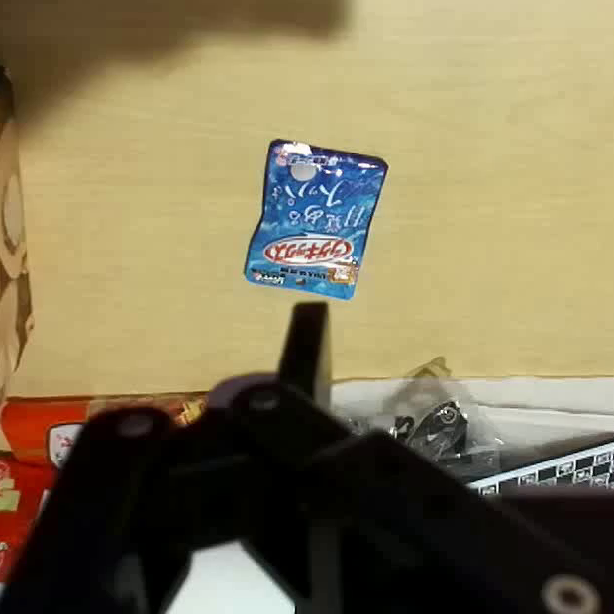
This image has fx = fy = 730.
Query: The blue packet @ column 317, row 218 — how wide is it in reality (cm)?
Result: Maybe 8.0 cm.
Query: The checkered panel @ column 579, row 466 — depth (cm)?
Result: The camera is 72.6 cm from the checkered panel @ column 579, row 466.
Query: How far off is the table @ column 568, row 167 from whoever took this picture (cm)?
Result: Looks like 54.3 cm.
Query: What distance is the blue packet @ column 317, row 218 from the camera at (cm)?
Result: Close to 52.6 cm.
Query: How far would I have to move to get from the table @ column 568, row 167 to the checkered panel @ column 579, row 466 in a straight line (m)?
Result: I'd say 0.336 m.
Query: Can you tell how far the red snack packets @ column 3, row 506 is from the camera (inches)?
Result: I'd say 23.6 in.
